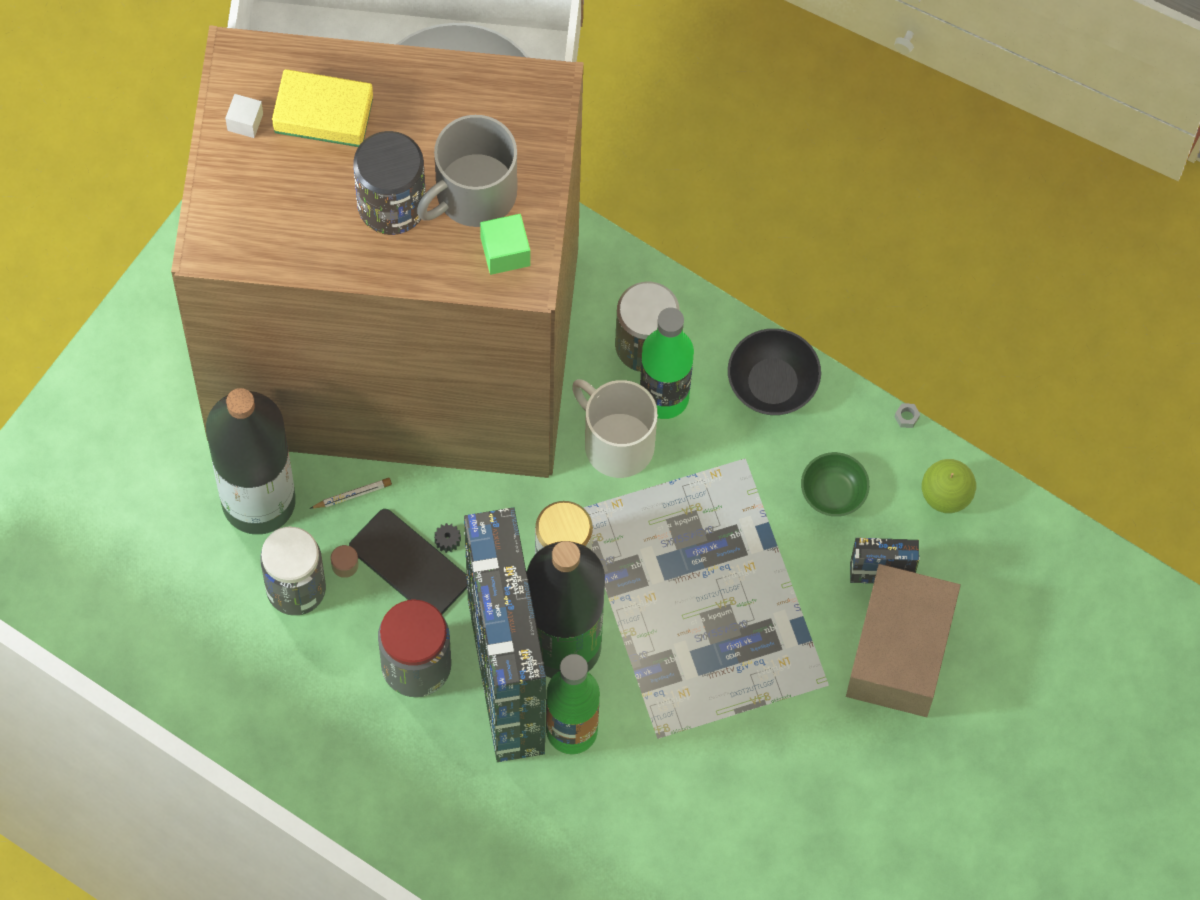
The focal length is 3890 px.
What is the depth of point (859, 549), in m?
4.480
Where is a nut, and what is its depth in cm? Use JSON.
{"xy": [909, 409], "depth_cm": 462.8}
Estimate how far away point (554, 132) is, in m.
4.215
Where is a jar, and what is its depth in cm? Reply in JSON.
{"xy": [414, 648], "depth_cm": 438.4}
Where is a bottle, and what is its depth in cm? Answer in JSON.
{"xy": [668, 364], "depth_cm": 448.4}
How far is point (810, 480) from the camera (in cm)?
459.0
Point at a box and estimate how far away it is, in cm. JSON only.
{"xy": [883, 555], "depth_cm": 447.8}
